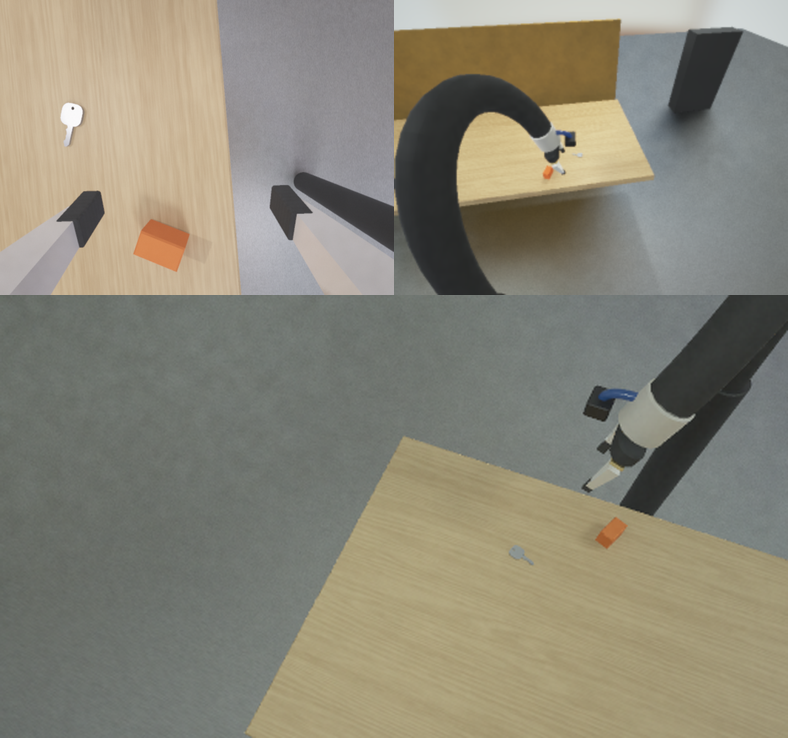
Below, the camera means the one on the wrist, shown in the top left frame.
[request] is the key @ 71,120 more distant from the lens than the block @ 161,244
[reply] Yes
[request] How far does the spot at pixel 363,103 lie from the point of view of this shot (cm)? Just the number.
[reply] 94
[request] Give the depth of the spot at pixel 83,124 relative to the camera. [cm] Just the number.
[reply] 23
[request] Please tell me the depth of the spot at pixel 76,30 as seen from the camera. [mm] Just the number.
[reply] 223
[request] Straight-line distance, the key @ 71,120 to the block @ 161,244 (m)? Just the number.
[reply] 0.16
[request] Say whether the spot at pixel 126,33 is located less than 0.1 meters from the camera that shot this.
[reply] No
